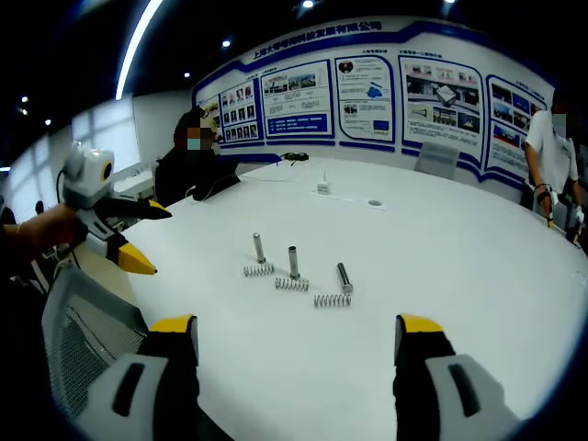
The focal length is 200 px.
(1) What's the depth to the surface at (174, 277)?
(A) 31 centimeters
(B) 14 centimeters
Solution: A
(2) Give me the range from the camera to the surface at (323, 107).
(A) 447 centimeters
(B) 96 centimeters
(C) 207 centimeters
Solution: C
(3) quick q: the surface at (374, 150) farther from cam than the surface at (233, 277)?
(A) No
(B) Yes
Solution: B
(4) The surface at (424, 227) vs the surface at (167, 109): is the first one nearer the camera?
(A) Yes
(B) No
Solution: A
